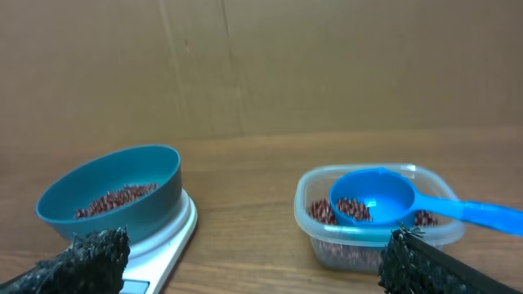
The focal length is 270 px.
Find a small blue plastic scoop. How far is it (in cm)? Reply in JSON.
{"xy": [380, 188], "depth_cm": 31.7}
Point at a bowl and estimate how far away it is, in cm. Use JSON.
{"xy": [142, 164], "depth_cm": 40.9}
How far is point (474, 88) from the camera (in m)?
0.53
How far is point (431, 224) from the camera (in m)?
0.25
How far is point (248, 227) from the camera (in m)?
0.37
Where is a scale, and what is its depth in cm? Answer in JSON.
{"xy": [155, 253], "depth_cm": 31.4}
